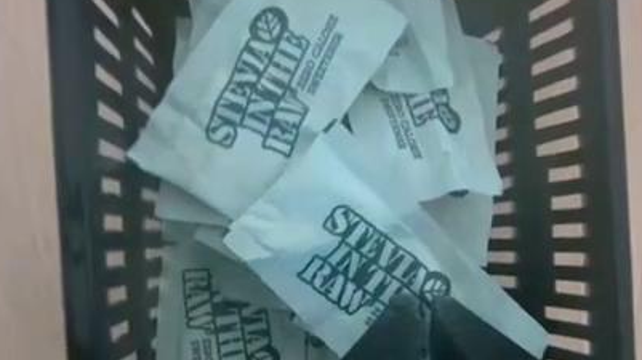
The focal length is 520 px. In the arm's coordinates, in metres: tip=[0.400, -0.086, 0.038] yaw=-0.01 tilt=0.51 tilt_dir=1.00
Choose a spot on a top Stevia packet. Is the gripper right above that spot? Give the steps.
Top Stevia packet: pixel (380, 264)
Going straight down, the gripper lands at: (356, 311)
Error right in the picture ~ -0.008 m, ignoring height (the point only appears right of the landing spot because of the viewpoint)
Error up in the picture ~ 0.014 m
Picture right, in the arm's axes = (cos(yaw), sin(yaw)) = (cos(-0.01), sin(-0.01)) = (1.000, -0.010)
Picture up, in the arm's axes = (-sin(yaw), cos(yaw)) = (0.010, 1.000)
Move = error right * picture right + error up * picture up = -0.008 * (1.000, -0.010) + 0.014 * (0.010, 1.000) = (-0.008, 0.014) m
Goal = tip + move = (0.400, -0.086) + (-0.008, 0.014) = (0.392, -0.072) m
Distance to move = sqrt((-0.008)**2 + 0.014**2) = 0.016 m
Lined up (within 0.02 m)? 0.016 < 0.02, so yes
